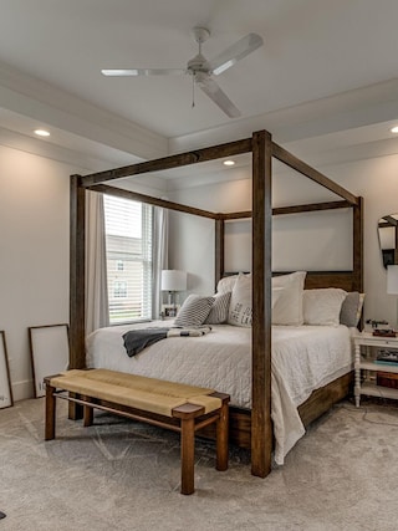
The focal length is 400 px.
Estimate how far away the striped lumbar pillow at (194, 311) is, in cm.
386.2
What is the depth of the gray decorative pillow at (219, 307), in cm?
411.7
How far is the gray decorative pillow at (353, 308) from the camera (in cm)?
416.0
